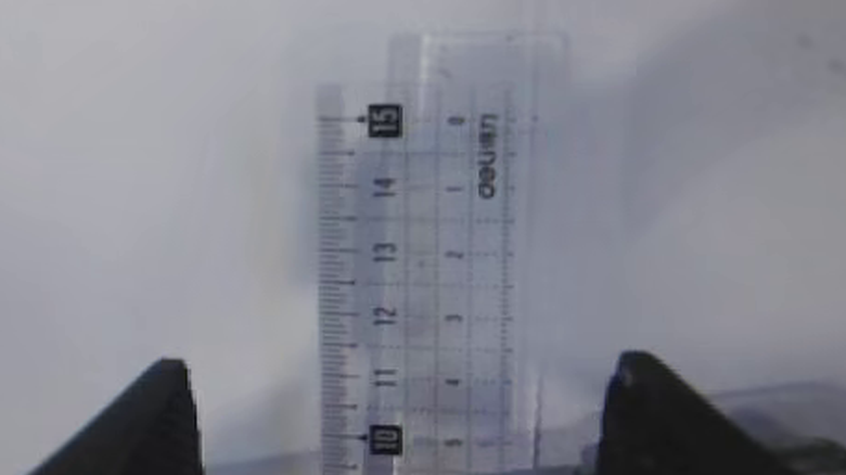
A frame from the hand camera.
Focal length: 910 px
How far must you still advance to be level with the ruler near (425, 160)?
0.026m.

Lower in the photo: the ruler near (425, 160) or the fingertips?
The fingertips.

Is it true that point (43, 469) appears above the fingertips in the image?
No.

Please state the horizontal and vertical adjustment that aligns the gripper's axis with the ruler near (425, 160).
0.005m right / 0.021m up.

